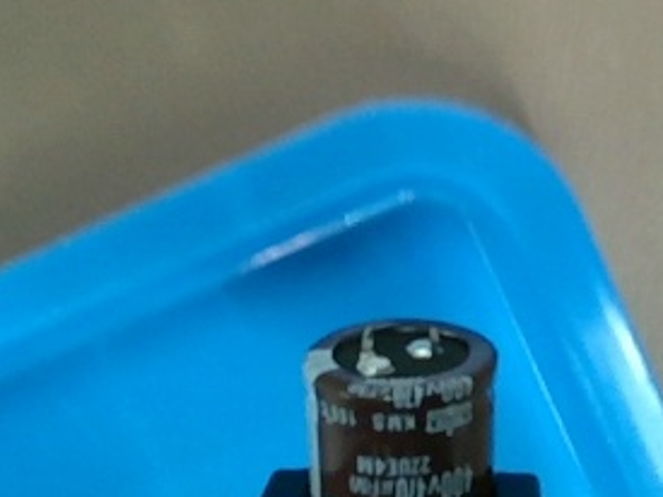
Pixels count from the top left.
closer: the tray @ (620, 343) or the capacitor @ (396, 486) - the capacitor
the point at (87, 206) z-depth - 9.1 in
the capacitor @ (396, 486) ↔ the tray @ (620, 343) distance - 2.7 in
d(the point at (444, 273), the point at (517, 124)) - 1.5 in
viewer distance to the point at (244, 430) - 9.2 in
depth to the point at (575, 6) - 7.9 in
